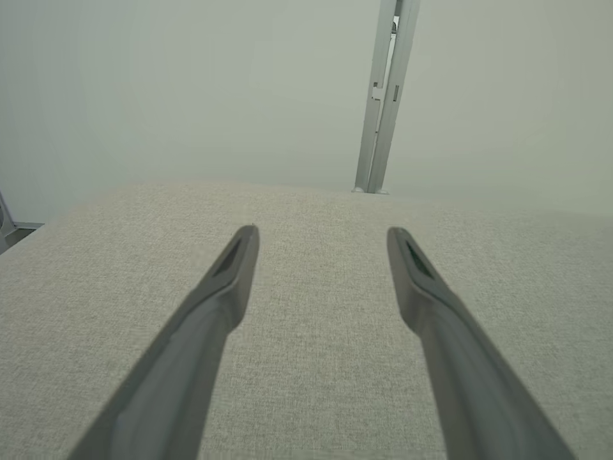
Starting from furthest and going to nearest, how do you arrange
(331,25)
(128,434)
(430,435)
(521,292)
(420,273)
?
(331,25), (521,292), (430,435), (420,273), (128,434)

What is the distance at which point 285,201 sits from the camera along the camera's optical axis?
0.45m

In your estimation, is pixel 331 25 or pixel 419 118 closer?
pixel 331 25

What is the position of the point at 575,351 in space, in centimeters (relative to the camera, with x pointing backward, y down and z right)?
(-24.7, 10.0, 22.3)

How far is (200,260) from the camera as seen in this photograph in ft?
1.05

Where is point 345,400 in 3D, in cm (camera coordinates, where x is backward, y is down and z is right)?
(-21.2, 11.5, 2.6)

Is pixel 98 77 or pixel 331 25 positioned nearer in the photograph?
pixel 331 25

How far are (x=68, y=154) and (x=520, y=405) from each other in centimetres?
103.1

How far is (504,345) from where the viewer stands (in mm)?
249

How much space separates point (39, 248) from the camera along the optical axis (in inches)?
13.56

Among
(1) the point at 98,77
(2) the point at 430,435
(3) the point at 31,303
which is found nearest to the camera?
(2) the point at 430,435

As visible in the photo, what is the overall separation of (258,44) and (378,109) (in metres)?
0.31

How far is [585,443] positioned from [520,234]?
26.8 centimetres

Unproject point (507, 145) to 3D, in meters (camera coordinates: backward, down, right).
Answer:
(-0.761, -0.213, 0.509)

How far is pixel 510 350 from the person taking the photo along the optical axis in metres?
0.24

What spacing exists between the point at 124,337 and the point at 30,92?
82.8 cm

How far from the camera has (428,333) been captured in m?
0.08

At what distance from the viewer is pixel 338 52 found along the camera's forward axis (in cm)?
67.0

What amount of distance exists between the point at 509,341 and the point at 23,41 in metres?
1.05

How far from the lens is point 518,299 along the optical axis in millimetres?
292

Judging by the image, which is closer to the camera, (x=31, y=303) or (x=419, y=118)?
(x=31, y=303)

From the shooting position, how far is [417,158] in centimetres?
78.8

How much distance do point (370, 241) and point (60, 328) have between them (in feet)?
0.98
